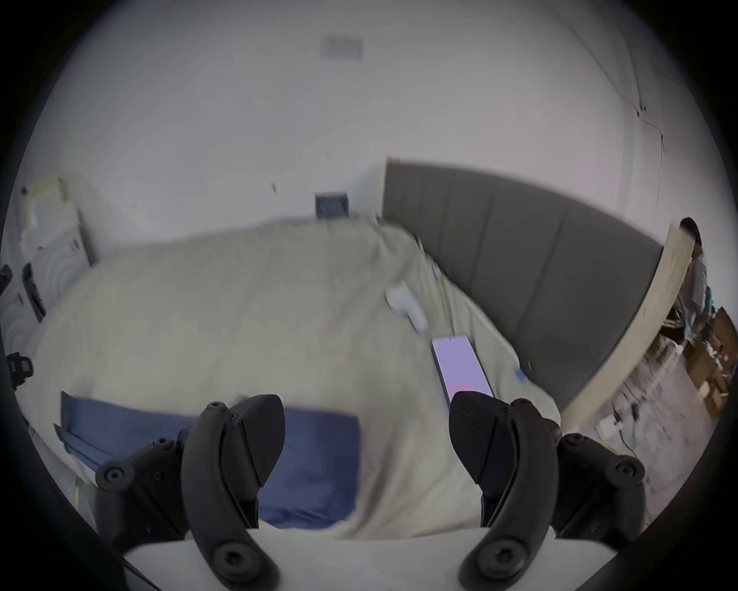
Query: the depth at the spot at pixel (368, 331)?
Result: 42 centimeters
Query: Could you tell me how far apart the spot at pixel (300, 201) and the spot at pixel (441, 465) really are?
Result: 122 centimeters
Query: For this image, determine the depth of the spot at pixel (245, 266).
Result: 61 centimeters
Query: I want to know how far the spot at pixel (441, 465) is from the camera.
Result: 22 centimeters
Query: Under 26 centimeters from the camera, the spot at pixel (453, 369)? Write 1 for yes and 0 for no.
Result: 0
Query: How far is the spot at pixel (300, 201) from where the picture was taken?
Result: 107 centimeters
